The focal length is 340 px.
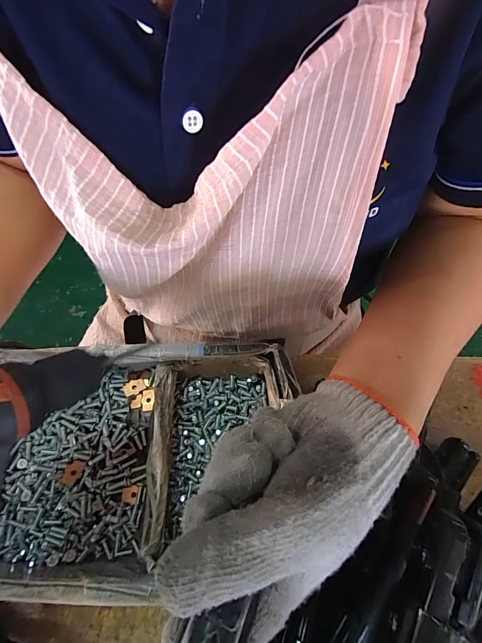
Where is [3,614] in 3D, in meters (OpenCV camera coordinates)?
(-0.179, 0.220, 0.254)

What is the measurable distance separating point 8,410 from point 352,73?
21.6 centimetres

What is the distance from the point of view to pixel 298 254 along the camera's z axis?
8.16 inches

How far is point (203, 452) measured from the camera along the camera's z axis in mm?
295

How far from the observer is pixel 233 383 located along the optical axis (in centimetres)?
32.0

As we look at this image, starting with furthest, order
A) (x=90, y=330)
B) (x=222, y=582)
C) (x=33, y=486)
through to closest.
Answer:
1. (x=90, y=330)
2. (x=33, y=486)
3. (x=222, y=582)

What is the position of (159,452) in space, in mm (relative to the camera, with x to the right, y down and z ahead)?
(-65, 105, 270)

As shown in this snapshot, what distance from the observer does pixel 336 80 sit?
145 millimetres

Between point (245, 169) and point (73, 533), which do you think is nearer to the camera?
point (245, 169)

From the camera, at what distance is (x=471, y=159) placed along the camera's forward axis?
0.619 feet

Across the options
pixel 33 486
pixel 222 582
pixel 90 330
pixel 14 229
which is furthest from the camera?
pixel 90 330

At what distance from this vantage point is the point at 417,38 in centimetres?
12.2

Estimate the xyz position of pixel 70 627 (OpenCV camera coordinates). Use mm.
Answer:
(-131, 234, 258)

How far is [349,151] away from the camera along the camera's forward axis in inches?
6.30

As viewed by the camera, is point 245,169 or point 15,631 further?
point 15,631

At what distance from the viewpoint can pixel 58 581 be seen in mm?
222

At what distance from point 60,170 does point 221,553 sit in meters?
0.196

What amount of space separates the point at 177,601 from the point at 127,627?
0.185 meters

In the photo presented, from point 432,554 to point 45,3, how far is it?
0.301 metres

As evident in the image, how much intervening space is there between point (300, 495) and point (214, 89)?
0.616ft

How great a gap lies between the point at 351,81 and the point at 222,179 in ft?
0.220

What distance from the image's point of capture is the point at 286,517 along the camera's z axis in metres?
0.142

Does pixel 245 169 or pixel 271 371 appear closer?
pixel 245 169
